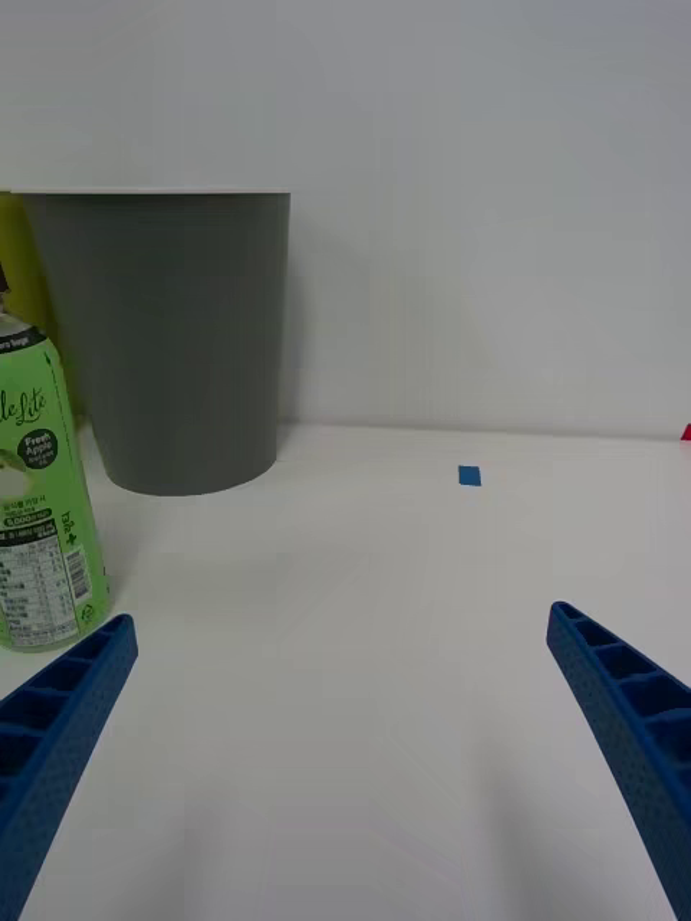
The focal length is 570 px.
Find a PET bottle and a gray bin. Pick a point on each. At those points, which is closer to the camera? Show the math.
PET bottle: at (41, 504), depth: about 27.1 cm
Gray bin: at (166, 340), depth: about 40.0 cm
Compare the depths: 27.1 < 40.0
Answer: PET bottle
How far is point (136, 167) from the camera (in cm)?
51.3
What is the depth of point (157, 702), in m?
0.276
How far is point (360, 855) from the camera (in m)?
0.212
